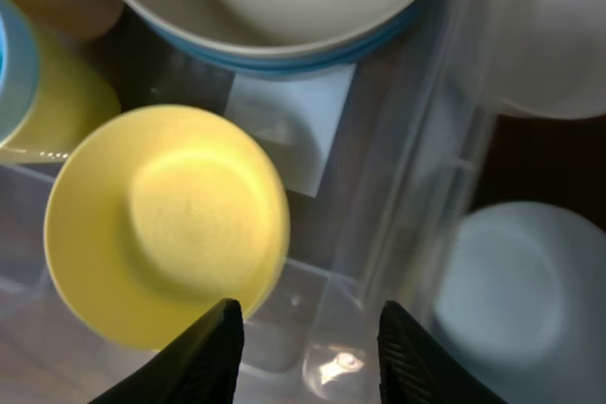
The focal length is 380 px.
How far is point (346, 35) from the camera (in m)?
0.147
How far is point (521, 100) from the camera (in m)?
0.239
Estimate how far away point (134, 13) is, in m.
0.245
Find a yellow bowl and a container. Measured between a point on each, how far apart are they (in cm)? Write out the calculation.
Yellow bowl: pixel (168, 211), depth ≈ 20.3 cm
Container: pixel (375, 224), depth ≈ 23.9 cm
Offset across the image ≈ 11.8 cm
Depth offset = 23.9 - 20.3 = 3.6 cm
Total distance = √(offset across the image² + depth offset²) = √(11.8² + 3.6²) = 12.3 cm
